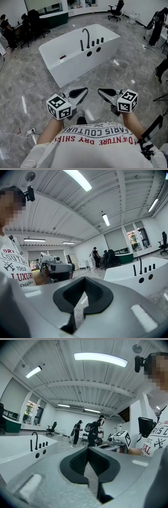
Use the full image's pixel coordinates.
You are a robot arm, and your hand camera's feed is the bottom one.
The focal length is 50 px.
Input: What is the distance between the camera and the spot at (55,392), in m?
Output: Estimated at 2.653 metres.
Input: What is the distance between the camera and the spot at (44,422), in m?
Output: 3.789 metres or so.
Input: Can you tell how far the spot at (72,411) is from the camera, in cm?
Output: That's 444.4 centimetres.
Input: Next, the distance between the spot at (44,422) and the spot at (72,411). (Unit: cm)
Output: That's roughly 270.3 centimetres.
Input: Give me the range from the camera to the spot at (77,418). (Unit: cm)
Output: Depth: 448.6 centimetres.
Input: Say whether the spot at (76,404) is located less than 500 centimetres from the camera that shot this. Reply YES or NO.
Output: YES.
